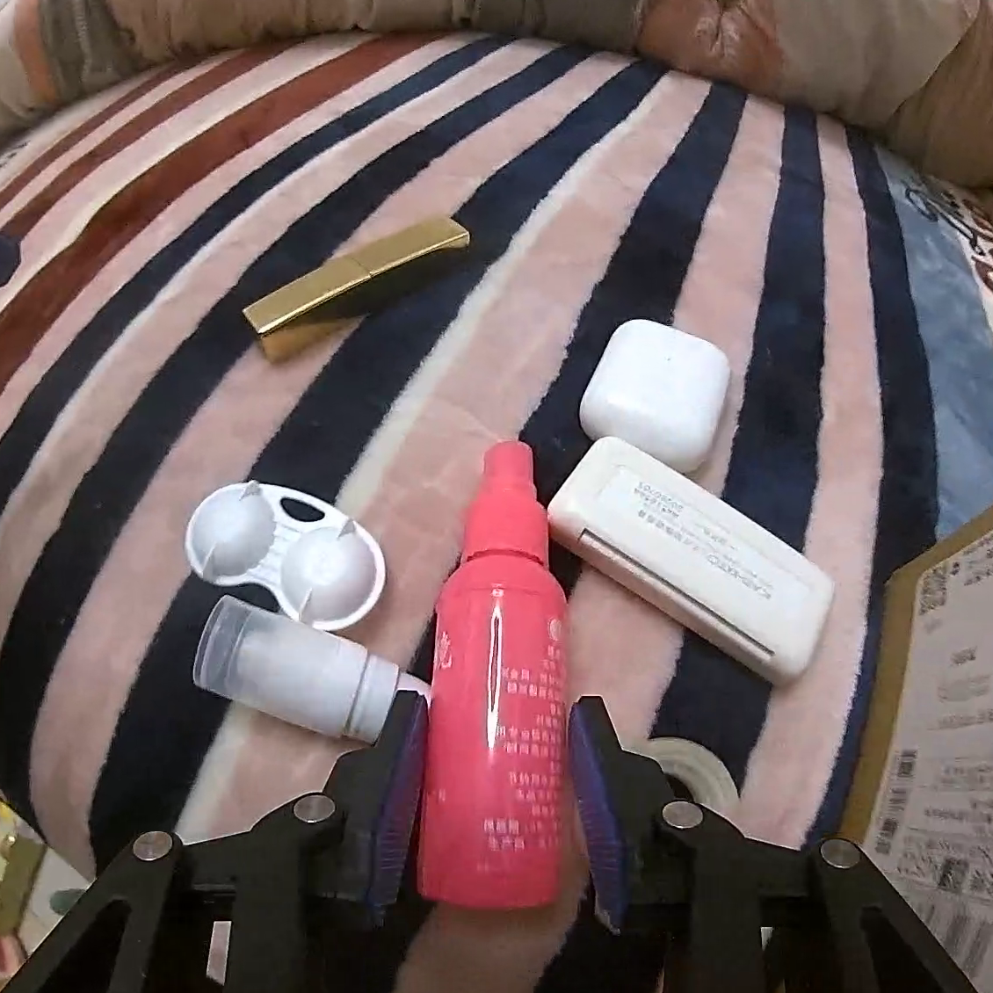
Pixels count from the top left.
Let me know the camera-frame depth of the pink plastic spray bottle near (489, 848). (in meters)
0.098 metres
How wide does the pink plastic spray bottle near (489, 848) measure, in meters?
0.029 metres
